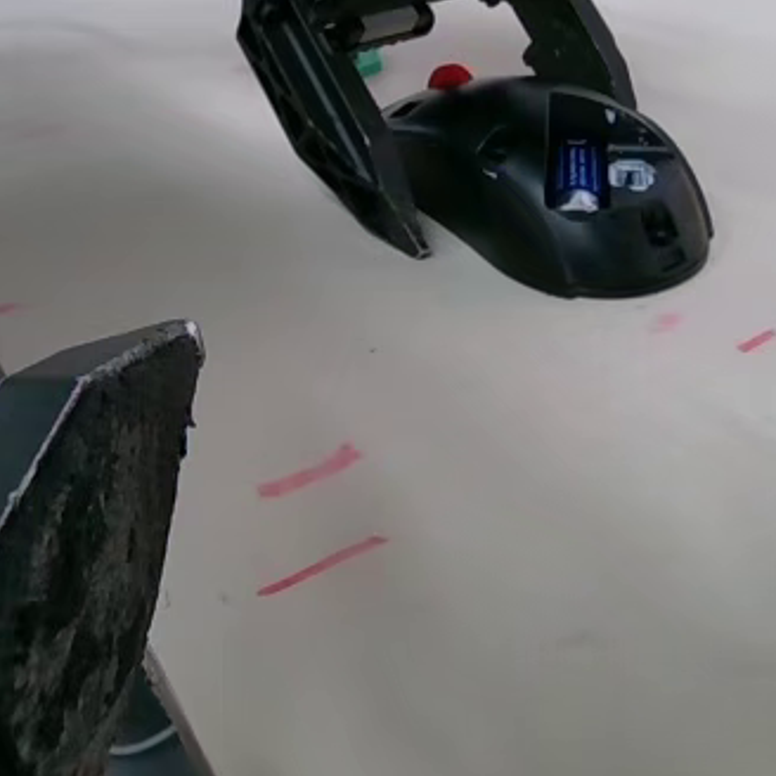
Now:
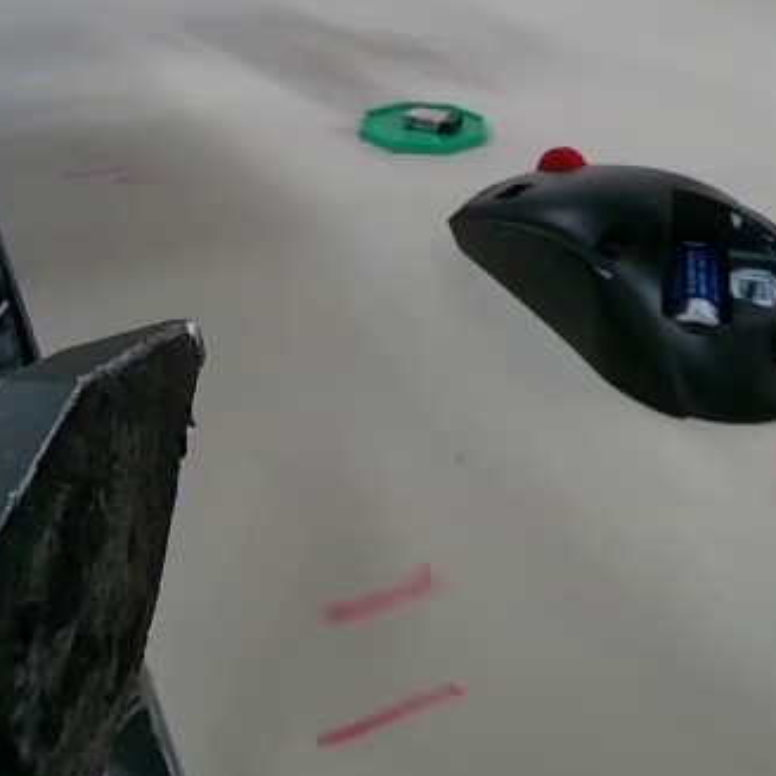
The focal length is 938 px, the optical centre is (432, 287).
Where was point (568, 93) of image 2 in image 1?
[460, 15]
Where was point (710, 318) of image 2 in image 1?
[590, 205]
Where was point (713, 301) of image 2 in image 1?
[592, 191]
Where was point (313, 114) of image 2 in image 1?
[212, 55]
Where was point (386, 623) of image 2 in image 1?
[313, 494]
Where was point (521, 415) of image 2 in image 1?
[426, 310]
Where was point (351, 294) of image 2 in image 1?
[261, 219]
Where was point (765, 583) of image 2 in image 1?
[644, 427]
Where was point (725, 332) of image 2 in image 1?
[603, 217]
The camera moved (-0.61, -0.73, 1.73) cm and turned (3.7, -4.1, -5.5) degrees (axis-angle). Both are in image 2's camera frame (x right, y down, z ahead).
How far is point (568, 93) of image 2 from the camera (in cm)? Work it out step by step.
Same point in image 1: (460, 15)
Lens distortion: small
Without the rotation = (460, 15) rotated by (-3.7, 4.1, 5.5) degrees = (549, 85)
Disparity in x = 549 - 568 = -19 px
Pixels from centre = 549 - 432 = 117 px
Depth = (focal length × move right - pixels from centre × move ahead) / disparity = (938 × (-0.61) - 117 × 1.73) / (-19) = (-572.18 - 202.41) / (-19) = -774.59 / (-19) = 40.8 cm
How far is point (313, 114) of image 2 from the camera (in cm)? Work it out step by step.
Same point in image 1: (212, 55)
Lens distortion: small
Without the rotation = (212, 55) rotated by (-3.7, 4.1, 5.5) degrees = (304, 105)
Disparity in x = 304 - 313 = -9 px, too small to triangulate
Estimated depth ≈ 37.1 cm
